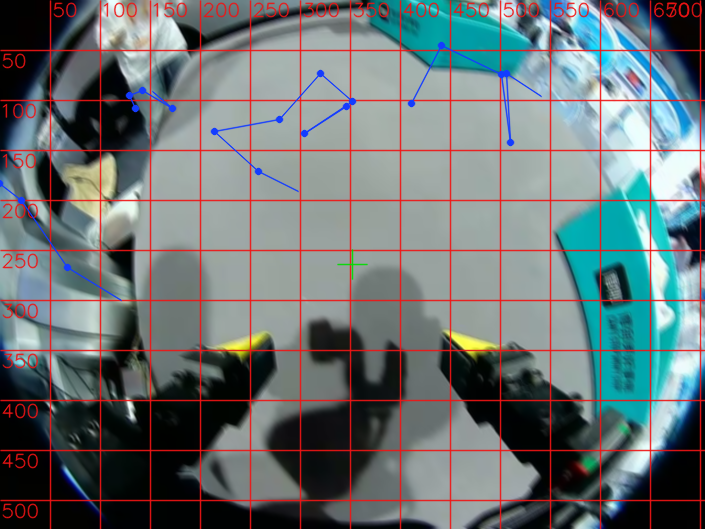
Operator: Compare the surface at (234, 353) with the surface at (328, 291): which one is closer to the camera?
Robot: The surface at (234, 353)
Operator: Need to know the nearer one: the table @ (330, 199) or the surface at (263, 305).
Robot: The surface at (263, 305)
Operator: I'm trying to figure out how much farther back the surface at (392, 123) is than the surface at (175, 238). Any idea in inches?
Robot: 2.4 inches
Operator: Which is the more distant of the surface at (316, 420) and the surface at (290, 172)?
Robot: The surface at (290, 172)
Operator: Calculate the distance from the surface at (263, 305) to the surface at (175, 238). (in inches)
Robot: 6.5 inches
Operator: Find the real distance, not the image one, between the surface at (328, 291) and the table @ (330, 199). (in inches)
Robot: 4.1 inches
